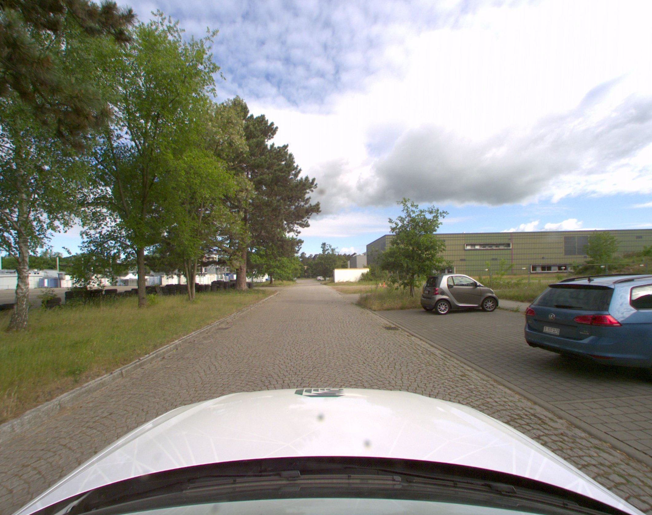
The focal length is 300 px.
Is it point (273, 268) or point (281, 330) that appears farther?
point (273, 268)

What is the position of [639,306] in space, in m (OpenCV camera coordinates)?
(4.36, 0.68, 4.28)

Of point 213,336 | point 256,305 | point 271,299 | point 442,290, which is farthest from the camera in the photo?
point 271,299

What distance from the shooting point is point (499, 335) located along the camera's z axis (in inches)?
295

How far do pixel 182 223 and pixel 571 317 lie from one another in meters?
13.6

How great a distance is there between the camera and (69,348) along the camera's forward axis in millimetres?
5065

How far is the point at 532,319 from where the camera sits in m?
5.29

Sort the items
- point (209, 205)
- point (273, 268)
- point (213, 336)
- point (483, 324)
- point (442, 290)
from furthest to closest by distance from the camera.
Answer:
1. point (273, 268)
2. point (442, 290)
3. point (209, 205)
4. point (483, 324)
5. point (213, 336)

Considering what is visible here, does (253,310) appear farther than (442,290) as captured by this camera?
Yes

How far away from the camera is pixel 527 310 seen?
549cm

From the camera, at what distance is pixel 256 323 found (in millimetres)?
10265

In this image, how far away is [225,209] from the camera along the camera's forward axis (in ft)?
41.5

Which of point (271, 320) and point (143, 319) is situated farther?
point (271, 320)

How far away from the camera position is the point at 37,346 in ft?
15.7

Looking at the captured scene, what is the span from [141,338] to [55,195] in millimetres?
4120

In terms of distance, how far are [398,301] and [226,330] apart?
331 inches

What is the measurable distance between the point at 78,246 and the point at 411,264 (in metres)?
16.1

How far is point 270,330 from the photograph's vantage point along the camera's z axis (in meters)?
8.61

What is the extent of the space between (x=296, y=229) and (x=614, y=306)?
2539cm

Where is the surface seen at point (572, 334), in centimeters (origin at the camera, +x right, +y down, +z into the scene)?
(369, 115, 455)

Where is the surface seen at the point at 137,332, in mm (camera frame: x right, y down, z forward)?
(-4727, 1850, 7181)

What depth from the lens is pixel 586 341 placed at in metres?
4.32

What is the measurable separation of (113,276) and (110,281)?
0.26 metres
